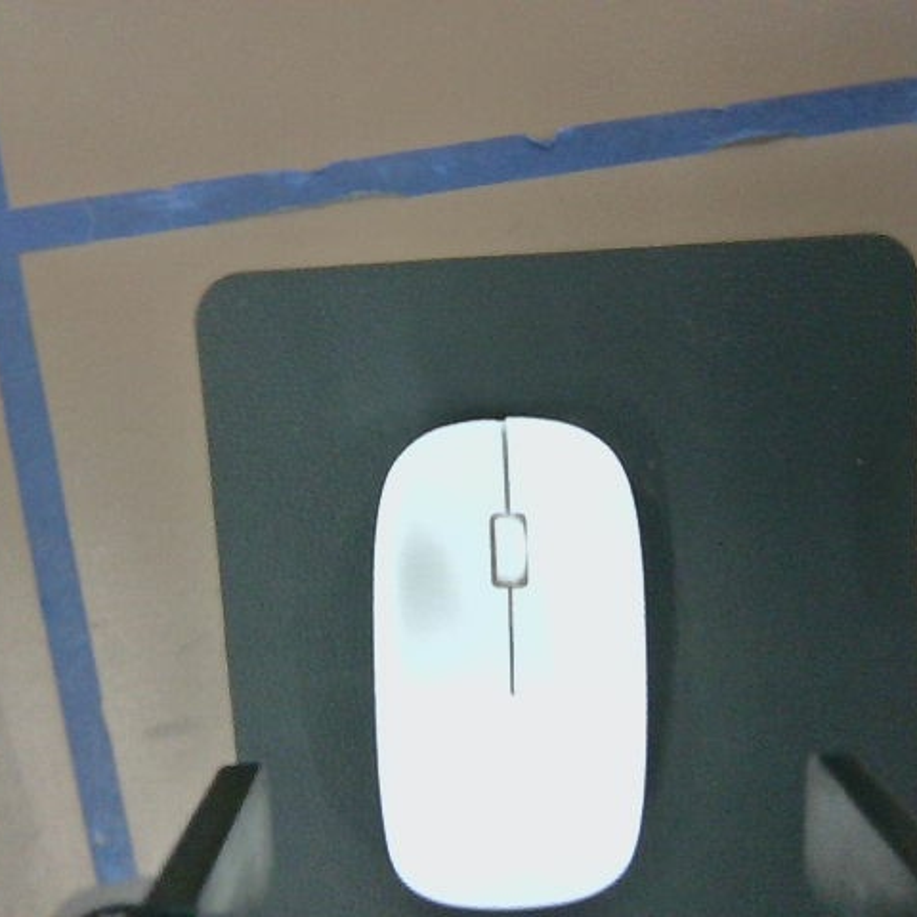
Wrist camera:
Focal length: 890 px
Along the direction of approach, how far does the mouse lie ahead of the tips?
4.9 centimetres.

to point at the mouse how must the gripper move in left right and up down
0.3 centimetres to the left, 3.5 centimetres up.

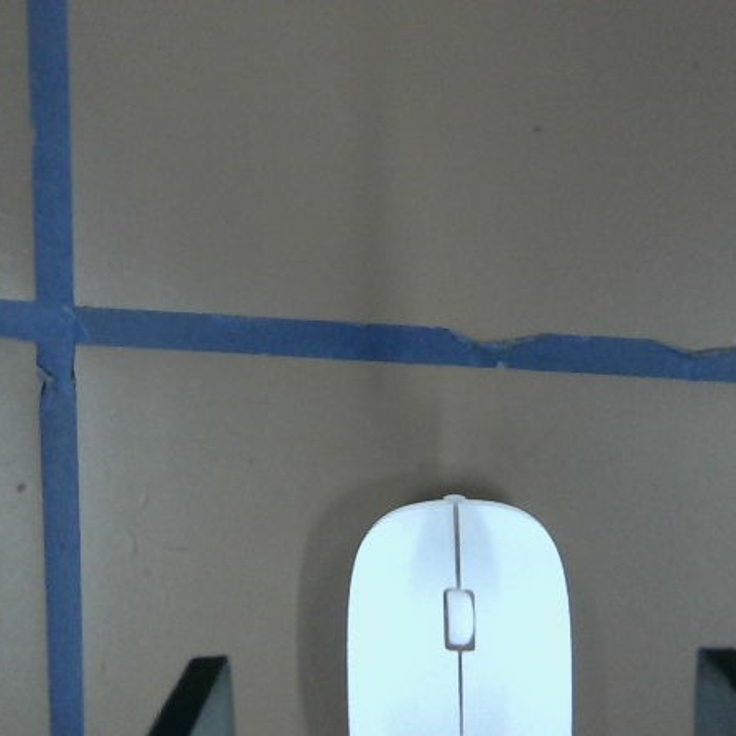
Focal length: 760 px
Along the direction of approach, how far does the mouse lie ahead of the tips?
2.8 centimetres.

to point at the mouse how must the gripper move in left right and up down
0.2 centimetres to the right, 0.1 centimetres up.

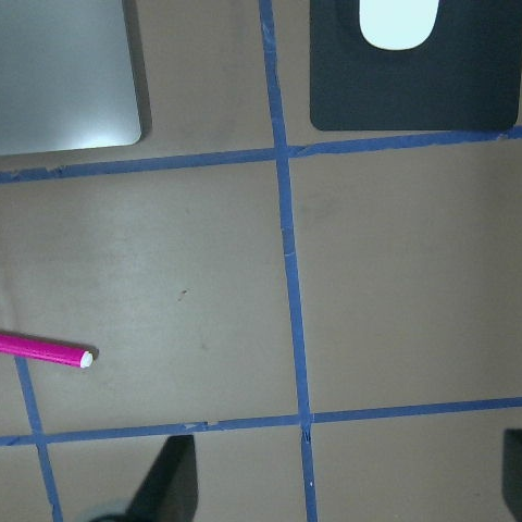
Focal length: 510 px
Along the direction of approach, how far does the mouse lie ahead of the tips?
24.0 centimetres.

to point at the mouse how must the gripper move in left right and up down
4.9 centimetres to the right, 20.8 centimetres up.

